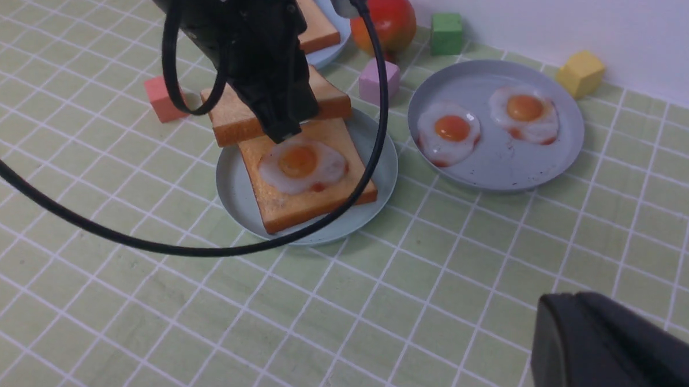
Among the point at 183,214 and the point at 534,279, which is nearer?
the point at 534,279

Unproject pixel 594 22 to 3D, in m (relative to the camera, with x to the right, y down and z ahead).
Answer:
(0.272, -0.186, 0.568)

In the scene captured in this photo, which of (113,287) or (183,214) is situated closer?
(113,287)

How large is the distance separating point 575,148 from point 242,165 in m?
0.348

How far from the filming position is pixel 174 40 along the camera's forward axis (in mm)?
328

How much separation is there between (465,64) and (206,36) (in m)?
0.366

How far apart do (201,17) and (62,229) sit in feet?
1.046

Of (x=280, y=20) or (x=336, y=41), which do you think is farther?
(x=336, y=41)

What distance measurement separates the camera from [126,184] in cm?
55.9

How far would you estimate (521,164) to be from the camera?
54.4 cm

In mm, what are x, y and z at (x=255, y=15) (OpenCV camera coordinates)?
(-56, -114, 341)

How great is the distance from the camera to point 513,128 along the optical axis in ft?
1.861

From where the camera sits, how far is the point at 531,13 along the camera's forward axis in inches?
23.53

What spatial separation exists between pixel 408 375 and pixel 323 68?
0.381m

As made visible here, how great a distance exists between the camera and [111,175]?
1.862 ft

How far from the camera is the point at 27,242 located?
52.3 cm

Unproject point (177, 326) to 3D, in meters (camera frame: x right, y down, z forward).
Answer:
(-0.147, 0.117, 0.464)

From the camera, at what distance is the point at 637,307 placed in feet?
1.476

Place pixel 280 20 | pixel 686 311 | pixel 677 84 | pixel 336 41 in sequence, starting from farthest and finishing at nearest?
pixel 336 41 → pixel 677 84 → pixel 686 311 → pixel 280 20

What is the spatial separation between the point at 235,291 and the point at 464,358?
0.211 meters

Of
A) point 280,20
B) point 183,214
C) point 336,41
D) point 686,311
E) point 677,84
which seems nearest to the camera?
point 280,20

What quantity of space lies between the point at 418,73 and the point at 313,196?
0.742 ft

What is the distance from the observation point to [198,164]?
570mm
